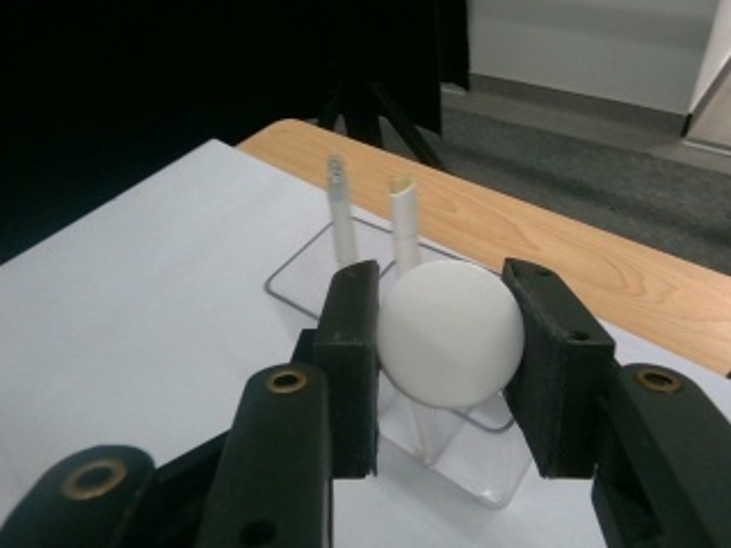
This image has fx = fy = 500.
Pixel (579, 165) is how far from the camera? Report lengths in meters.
1.430 meters or so.

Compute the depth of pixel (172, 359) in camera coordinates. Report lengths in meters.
Depth: 0.351 meters.

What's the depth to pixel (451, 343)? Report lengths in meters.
Roughly 0.086 meters from the viewpoint.

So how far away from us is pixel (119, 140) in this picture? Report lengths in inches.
I'd say 37.0 inches.

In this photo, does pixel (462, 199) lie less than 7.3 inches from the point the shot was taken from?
no

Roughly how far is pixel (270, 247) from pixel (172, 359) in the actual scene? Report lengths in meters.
roughly 0.117 meters

